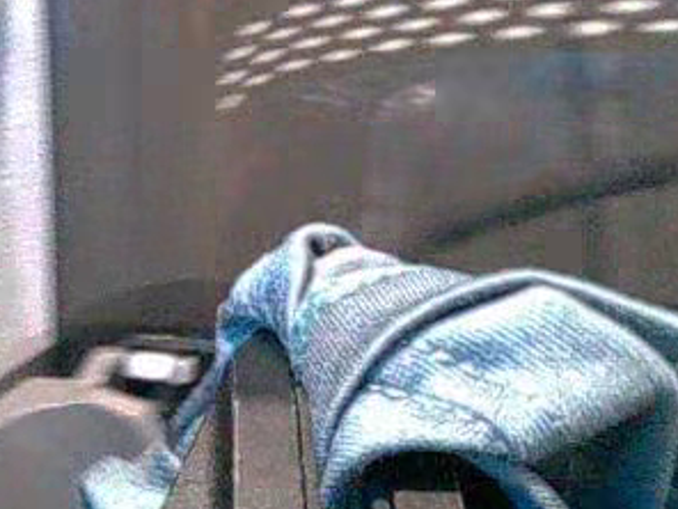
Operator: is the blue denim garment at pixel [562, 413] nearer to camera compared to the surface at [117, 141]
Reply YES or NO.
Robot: YES
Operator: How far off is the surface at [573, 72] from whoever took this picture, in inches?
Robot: 12.9 inches, roughly.
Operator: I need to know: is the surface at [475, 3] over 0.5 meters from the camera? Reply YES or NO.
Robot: NO
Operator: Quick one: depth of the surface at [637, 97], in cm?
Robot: It's about 32.2 centimeters away.
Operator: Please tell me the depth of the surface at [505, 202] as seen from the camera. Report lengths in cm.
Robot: Roughly 34.2 centimeters from the viewpoint.
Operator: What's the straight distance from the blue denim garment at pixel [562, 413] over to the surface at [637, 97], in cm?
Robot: I'd say 26.4 centimeters.
